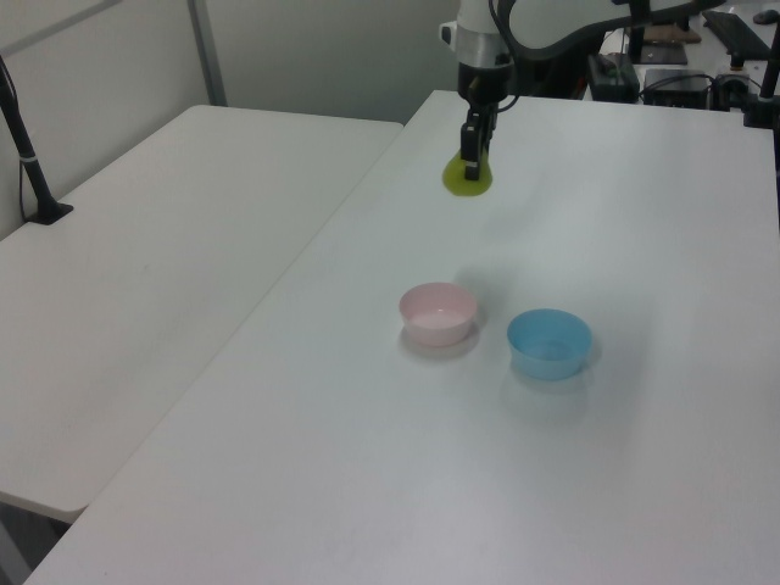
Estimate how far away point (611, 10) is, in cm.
83.0
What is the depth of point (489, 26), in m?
0.967
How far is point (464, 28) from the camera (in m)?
0.990
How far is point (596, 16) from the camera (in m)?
0.838
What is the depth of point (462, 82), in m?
1.043
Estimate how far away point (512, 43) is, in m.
0.887
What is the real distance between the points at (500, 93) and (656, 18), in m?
0.256
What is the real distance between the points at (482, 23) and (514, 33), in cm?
11.1
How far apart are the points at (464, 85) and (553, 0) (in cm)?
22.1
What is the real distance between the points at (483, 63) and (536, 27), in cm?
15.2
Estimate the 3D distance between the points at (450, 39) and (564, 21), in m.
0.236
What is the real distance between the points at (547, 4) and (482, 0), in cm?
13.3
